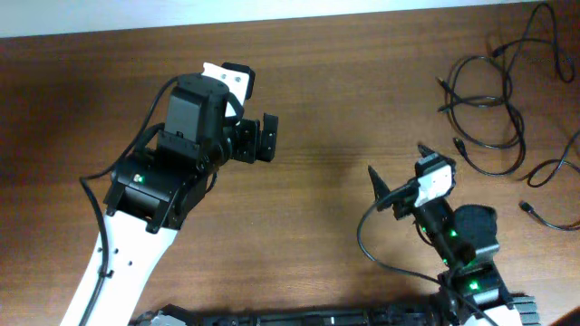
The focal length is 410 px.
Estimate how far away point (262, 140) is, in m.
0.580
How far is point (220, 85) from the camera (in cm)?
46.2
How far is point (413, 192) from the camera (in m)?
0.665
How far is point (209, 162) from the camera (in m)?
0.484
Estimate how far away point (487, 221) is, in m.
0.567
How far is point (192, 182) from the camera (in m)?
0.429
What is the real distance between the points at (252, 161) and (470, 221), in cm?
31.2
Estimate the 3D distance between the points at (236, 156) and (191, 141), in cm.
14.2
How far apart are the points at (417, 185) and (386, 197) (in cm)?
5.5
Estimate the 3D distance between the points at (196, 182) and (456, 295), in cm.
41.6
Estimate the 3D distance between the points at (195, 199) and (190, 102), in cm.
10.3
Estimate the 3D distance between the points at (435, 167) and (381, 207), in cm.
13.4
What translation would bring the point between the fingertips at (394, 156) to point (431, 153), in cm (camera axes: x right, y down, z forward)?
5.6, -0.4, -2.8
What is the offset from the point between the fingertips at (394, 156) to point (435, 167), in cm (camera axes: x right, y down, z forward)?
7.2, 1.9, -0.2
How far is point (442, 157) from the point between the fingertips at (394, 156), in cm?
8.1
